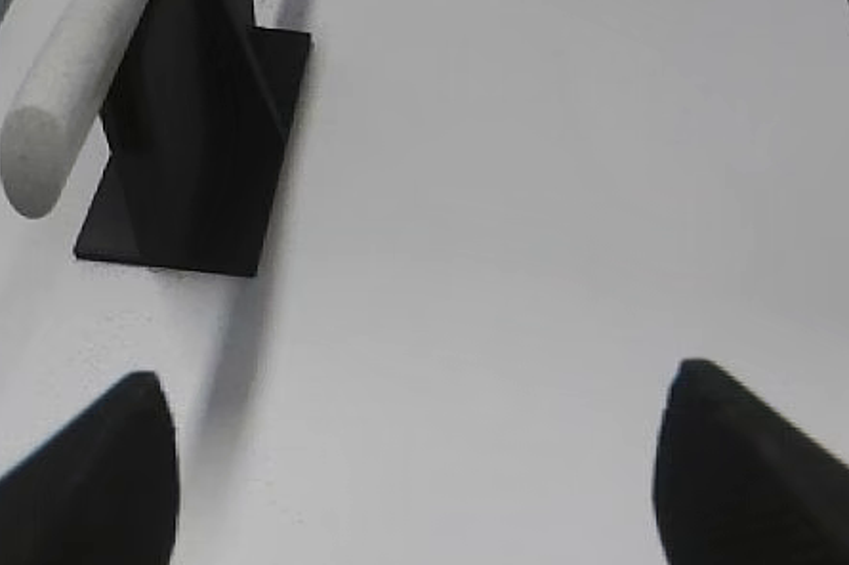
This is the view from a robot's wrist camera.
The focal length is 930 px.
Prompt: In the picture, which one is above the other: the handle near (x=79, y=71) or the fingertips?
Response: The handle near (x=79, y=71) appears above the fingertips in the picture.

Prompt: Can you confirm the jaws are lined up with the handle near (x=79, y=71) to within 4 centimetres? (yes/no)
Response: No.

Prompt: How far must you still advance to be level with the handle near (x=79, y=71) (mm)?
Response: Close to 172 millimetres.

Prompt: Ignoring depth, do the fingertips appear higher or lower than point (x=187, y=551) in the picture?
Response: In the picture, the fingertips appear higher than point (x=187, y=551).

